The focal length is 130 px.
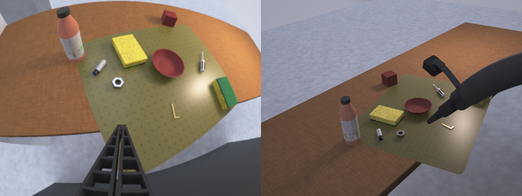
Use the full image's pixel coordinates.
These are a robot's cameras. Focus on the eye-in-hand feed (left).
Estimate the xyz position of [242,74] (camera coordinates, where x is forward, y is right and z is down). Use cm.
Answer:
(44.7, 54.8, -11.7)

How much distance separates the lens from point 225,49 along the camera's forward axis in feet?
1.588

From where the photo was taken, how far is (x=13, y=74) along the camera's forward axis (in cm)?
29.9

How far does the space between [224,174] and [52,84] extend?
2.835 ft

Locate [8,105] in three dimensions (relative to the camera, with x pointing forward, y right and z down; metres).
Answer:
(0.263, -0.375, 0.022)

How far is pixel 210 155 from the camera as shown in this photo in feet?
3.092

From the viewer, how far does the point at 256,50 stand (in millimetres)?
617

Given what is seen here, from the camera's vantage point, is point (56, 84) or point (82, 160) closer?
point (56, 84)

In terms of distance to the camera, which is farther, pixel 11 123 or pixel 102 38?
pixel 102 38

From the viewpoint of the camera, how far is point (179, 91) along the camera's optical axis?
0.352 meters

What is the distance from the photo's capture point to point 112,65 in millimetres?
352

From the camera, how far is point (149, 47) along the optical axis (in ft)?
1.304

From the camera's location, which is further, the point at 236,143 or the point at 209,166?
the point at 236,143

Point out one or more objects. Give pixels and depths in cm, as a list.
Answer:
- bottle (70, 35): 24.5 cm
- bowl (168, 63): 37.9 cm
- battery (99, 67): 32.9 cm
- nut (118, 80): 33.0 cm
- screwdriver (202, 64): 38.7 cm
- hex key (174, 112): 32.2 cm

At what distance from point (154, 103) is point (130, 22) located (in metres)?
0.335

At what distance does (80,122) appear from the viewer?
28.5 cm

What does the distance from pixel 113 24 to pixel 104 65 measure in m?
0.202

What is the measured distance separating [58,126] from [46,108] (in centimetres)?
6.5
